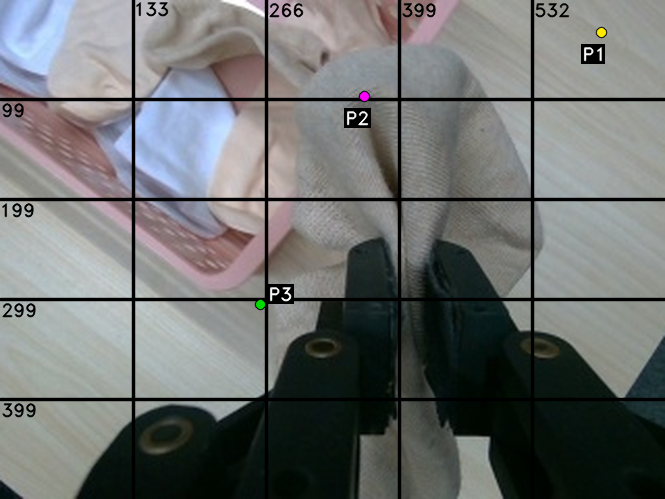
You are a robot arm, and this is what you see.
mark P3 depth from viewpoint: 30.0 cm
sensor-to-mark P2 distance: 9.7 cm
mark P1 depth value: 30.1 cm
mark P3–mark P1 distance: 30.1 cm
